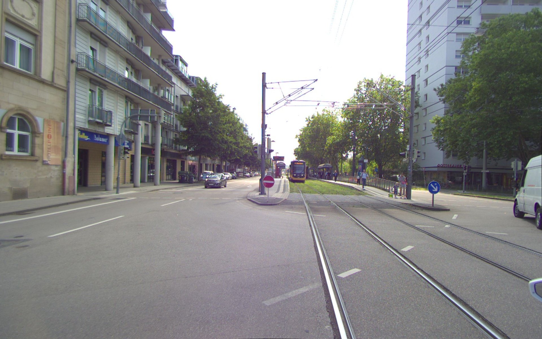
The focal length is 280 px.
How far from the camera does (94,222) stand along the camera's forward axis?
8.52 m

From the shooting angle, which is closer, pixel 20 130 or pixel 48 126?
pixel 48 126

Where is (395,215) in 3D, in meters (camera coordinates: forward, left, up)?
(10.29, -4.51, -1.58)

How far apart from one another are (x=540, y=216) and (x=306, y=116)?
68.3m

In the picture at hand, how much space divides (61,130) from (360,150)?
50.2 metres

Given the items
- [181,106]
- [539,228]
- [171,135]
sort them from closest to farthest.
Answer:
[539,228], [181,106], [171,135]

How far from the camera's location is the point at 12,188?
41.0 ft

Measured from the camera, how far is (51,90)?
14496 mm

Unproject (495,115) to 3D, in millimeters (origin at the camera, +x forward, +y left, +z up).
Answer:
(30435, -24407, 5933)

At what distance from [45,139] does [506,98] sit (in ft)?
130

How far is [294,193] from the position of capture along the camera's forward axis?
19.7m

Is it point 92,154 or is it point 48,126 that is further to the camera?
point 92,154

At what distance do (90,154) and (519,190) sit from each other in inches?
1098

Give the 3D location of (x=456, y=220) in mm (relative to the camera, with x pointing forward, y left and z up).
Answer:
(9323, -6134, -1581)

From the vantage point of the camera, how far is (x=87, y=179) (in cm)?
2308

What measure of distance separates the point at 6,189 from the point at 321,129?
6613cm

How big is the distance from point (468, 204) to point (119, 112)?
77.8 feet

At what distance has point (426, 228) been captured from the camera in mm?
7862

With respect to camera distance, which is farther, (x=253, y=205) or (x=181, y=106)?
(x=181, y=106)

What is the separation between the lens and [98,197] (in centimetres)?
1556

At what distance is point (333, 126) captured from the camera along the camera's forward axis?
2657 inches

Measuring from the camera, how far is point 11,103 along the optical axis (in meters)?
12.4

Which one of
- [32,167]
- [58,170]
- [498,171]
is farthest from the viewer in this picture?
[498,171]
